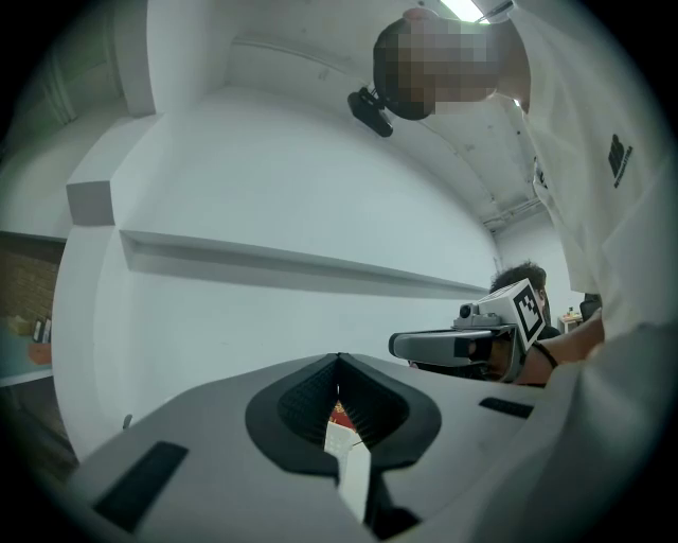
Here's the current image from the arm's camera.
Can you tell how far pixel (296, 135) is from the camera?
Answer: About 98.6 cm.
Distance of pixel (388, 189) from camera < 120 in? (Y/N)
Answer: Y.
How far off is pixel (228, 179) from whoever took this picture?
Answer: About 66.4 cm.
